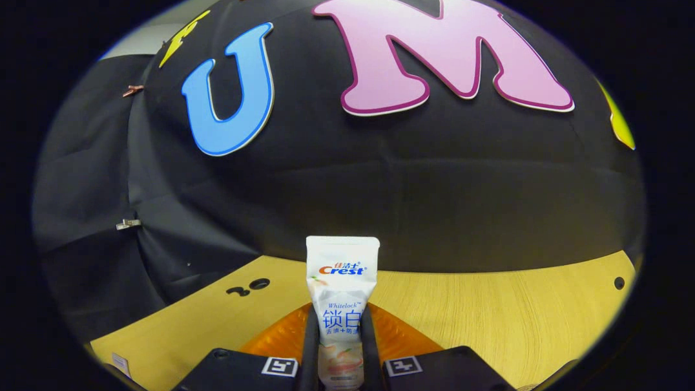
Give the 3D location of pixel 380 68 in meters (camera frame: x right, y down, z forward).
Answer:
(0.047, -0.199, 0.232)

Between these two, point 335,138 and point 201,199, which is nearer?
point 335,138

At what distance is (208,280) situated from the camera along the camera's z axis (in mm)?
553

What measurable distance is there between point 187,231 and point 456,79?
0.854 m

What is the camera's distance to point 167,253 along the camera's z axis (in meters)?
0.535

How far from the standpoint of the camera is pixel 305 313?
115 millimetres

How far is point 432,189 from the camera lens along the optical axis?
0.940 ft

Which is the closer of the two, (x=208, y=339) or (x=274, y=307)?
(x=208, y=339)

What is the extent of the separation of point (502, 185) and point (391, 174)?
17.2 centimetres

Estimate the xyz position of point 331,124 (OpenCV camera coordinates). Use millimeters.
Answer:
(-24, -123, 297)

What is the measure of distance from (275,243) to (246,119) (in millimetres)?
354

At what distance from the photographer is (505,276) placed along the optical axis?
29.3 centimetres

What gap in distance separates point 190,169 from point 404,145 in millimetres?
559

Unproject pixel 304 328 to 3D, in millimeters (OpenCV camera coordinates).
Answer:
(-24, 86, 94)

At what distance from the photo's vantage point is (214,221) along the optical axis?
1.791 ft

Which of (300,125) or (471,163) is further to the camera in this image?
(300,125)

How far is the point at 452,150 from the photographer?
250 millimetres

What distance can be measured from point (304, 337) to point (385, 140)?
272 millimetres

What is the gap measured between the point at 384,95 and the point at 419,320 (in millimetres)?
380

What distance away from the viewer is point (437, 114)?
237mm

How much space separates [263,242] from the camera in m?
0.521

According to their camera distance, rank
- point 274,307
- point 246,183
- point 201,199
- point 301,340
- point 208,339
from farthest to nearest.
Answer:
point 201,199 → point 246,183 → point 274,307 → point 208,339 → point 301,340

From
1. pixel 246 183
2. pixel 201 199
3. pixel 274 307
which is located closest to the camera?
pixel 274 307
